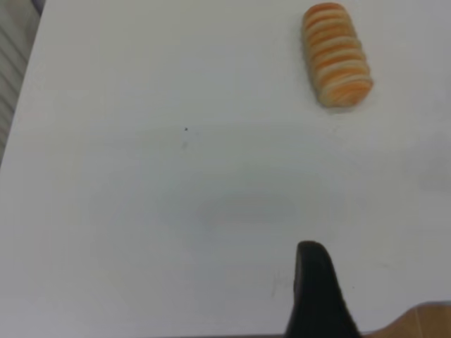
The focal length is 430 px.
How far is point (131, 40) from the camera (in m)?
0.566
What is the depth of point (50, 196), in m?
0.470
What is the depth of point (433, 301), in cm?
40.1
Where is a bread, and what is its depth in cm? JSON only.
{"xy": [335, 59], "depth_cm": 48.6}
